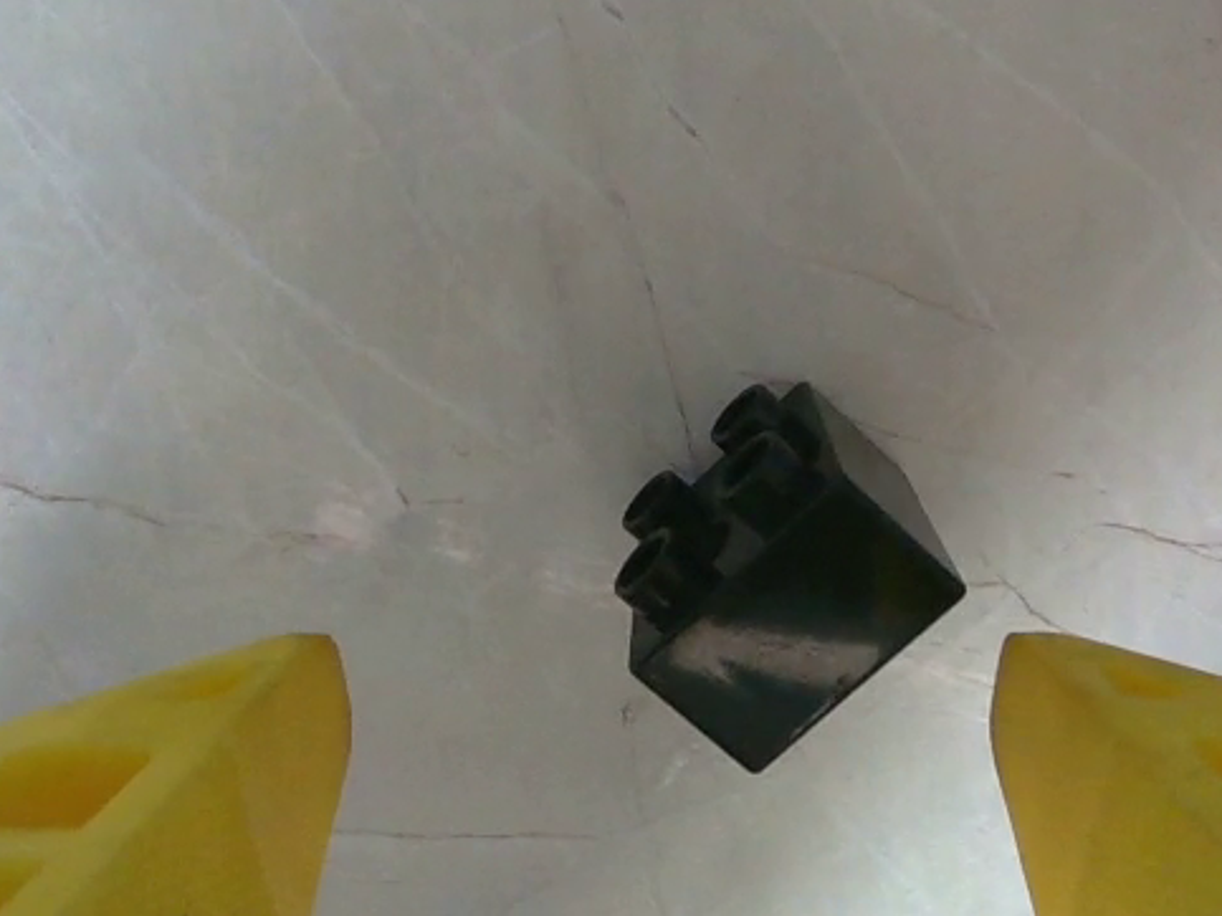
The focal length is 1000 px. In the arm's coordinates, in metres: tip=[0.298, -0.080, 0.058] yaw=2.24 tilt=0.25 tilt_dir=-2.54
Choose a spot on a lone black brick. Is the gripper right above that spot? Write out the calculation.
Lone black brick: at (790, 578)
Where the gripper would land: (666, 628)
Gap right in the image ≈ 0.012 m
Gap up in the image ≈ 0.006 m
Image right, in the arm's axes = (cos(yaw), sin(yaw)) = (cos(2.24), sin(2.24)) = (-0.620, 0.784)
Image up, in the arm's axes = (-sin(yaw), cos(yaw)) = (-0.784, -0.620)
Move = gap right × image right + gap up × image up = 0.012 × (-0.620, 0.784) + 0.006 × (-0.784, -0.620) = (-0.012, 0.006) m
New position = tip + move = (0.298, -0.080) + (-0.012, 0.006) = (0.286, -0.074) m
Distance to move = √((-0.012)² + 0.006²) = 0.013 m
Lined up (within 0.02 m)? 0.013 < 0.02, so yes
